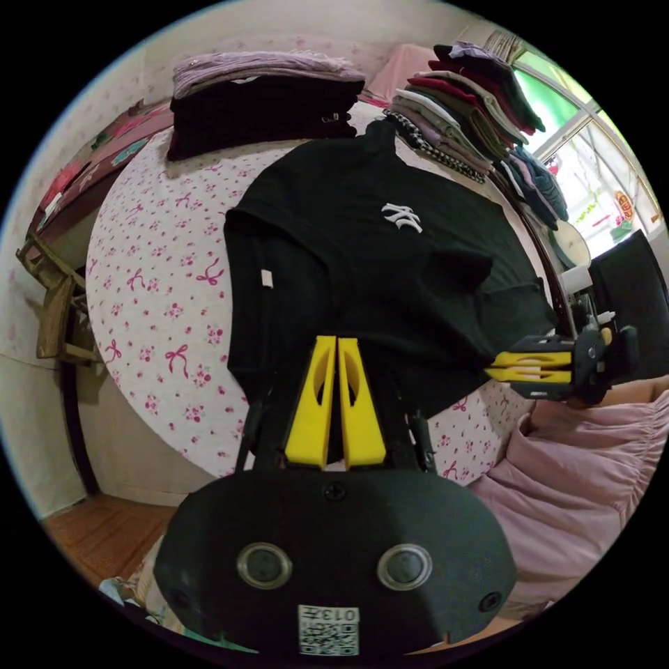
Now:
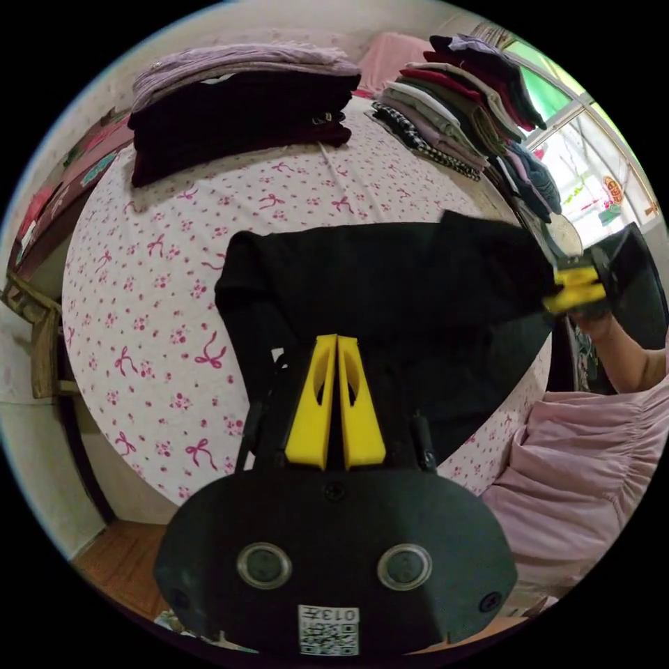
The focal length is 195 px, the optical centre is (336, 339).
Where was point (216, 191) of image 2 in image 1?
[237, 167]
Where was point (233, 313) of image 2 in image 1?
[236, 244]
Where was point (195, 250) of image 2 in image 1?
[215, 208]
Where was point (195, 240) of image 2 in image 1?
[216, 199]
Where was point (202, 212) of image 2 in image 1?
[224, 180]
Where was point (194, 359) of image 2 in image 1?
[195, 278]
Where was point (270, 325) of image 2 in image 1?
[264, 255]
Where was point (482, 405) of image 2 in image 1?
[473, 370]
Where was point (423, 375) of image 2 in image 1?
[404, 319]
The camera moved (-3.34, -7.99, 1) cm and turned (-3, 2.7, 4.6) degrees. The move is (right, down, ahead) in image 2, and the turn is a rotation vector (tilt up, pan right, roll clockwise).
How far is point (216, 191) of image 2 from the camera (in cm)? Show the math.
Same point in image 1: (237, 167)
Lens distortion: too large to triangulate
Depth by eye ≈ 18.6 cm
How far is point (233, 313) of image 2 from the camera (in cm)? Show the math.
Same point in image 1: (236, 244)
Lens distortion: too large to triangulate
Depth by eye ≈ 16.2 cm
